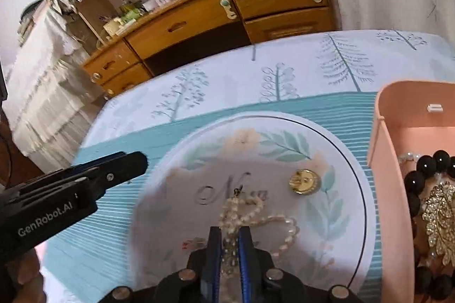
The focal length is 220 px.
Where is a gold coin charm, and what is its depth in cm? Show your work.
Location: (304, 181)
Edge pixels: (288, 182), (321, 182)
Size in pixels = 321 - 288 = 33 px
True size ~ 2.3 cm
Distance from the camera = focal length * true size / size in pixels = 220 * 2.3 / 33 = 15.3 cm
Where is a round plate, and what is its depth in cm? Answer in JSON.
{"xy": [343, 159], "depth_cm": 13.8}
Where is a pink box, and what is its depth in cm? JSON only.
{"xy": [389, 180], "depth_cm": 8.8}
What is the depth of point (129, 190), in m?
0.213
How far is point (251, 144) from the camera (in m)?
0.178
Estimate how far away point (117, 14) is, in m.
0.923
